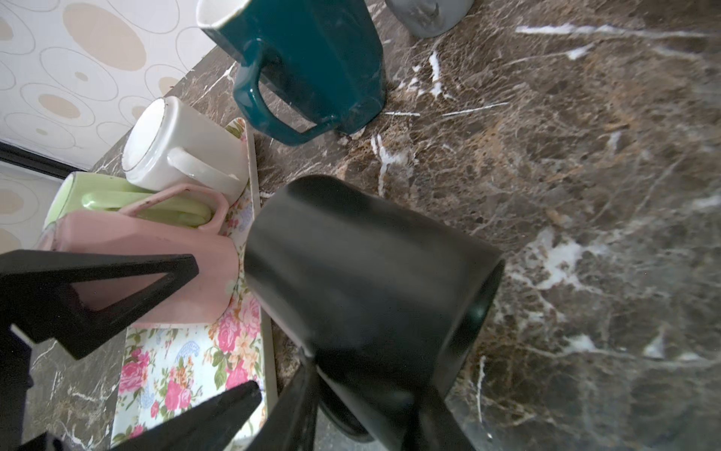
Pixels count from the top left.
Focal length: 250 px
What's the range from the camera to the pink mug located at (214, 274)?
Around 21.0 cm
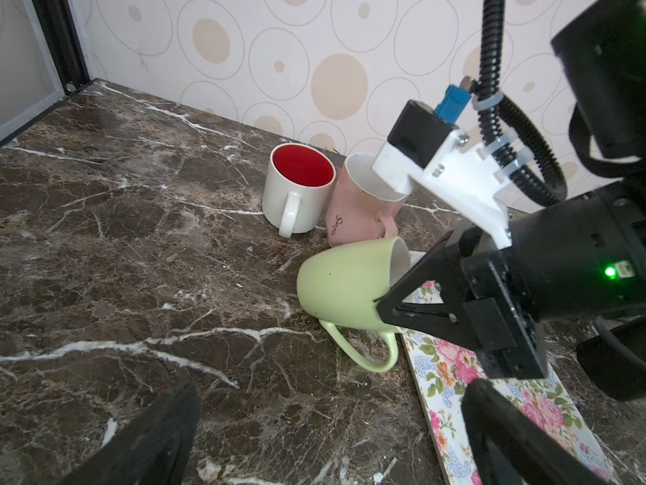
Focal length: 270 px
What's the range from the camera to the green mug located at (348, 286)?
Around 23.9 cm
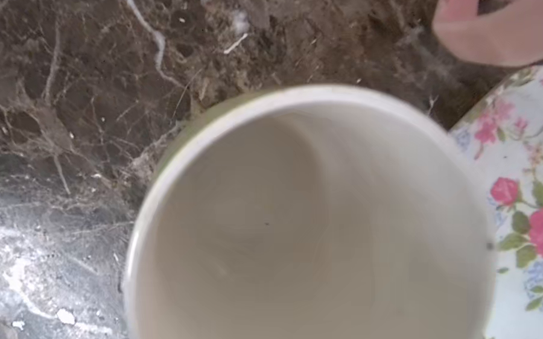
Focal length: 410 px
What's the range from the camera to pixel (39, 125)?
Around 16.6 cm
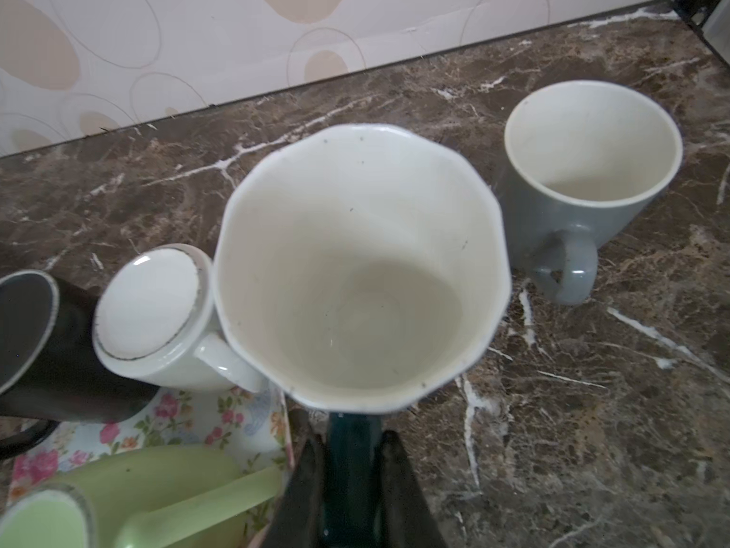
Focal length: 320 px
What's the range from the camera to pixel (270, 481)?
Around 18.2 cm
